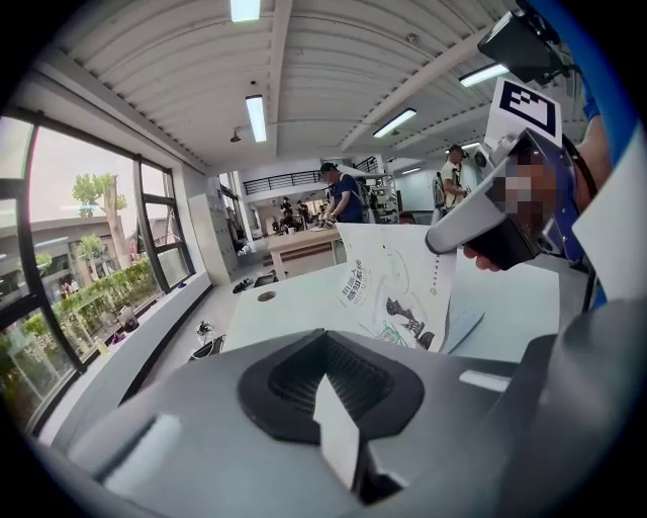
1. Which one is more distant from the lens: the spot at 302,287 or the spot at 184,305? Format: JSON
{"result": "spot at 184,305"}
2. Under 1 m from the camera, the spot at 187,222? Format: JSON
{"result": false}
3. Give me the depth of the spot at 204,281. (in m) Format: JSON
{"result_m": 2.54}
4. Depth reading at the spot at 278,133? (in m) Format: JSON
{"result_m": 2.74}
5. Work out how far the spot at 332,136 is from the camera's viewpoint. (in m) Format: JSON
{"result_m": 3.33}
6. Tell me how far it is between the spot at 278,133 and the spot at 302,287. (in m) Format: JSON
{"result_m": 3.71}
